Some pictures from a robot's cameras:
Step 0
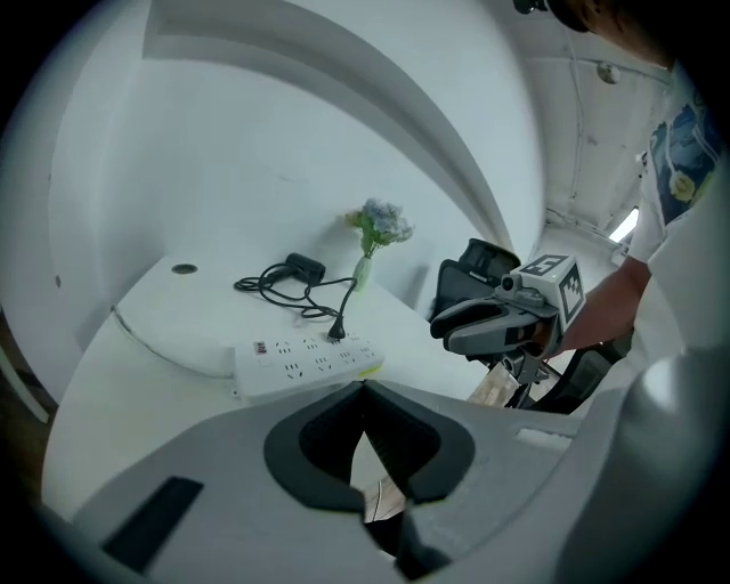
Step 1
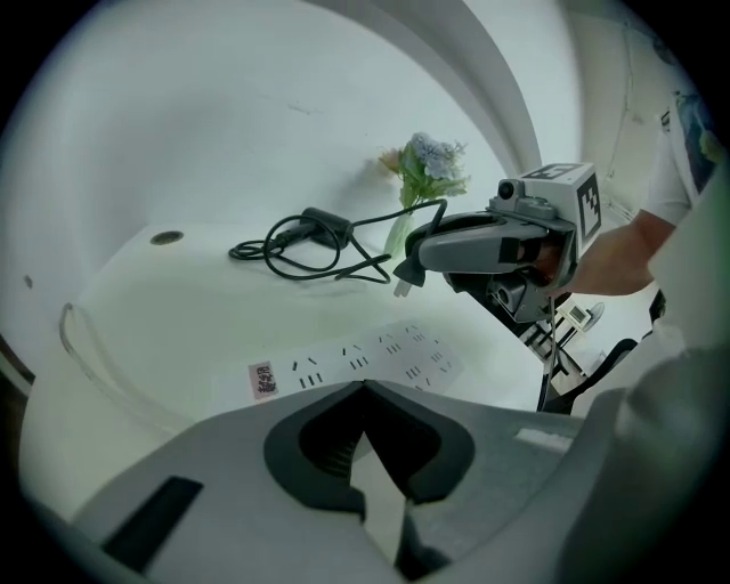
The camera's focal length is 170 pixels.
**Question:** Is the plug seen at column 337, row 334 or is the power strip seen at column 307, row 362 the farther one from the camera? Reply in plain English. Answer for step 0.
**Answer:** The plug is further.

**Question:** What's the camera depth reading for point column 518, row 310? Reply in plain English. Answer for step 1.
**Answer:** The depth is 0.145 m.

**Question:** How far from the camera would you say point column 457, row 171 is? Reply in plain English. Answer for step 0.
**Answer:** It's about 0.812 m away.

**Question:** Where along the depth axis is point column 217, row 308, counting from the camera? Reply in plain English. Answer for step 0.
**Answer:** Roughly 0.273 m from the viewpoint.

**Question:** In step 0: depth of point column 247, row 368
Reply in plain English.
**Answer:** It's about 0.172 m away.

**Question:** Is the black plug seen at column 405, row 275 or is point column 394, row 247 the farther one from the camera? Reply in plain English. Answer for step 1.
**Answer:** It's point column 394, row 247.

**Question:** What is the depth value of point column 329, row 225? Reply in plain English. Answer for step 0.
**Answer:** The depth is 0.597 m.

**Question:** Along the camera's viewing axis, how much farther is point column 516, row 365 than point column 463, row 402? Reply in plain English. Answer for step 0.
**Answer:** Estimated 0.103 m.

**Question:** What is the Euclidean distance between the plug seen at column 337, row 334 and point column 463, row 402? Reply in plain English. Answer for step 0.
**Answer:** It's about 0.226 m.

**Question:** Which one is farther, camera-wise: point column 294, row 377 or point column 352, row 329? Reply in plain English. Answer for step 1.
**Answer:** Point column 352, row 329.

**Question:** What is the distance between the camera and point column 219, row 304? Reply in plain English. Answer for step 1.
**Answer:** Maybe 0.167 m.

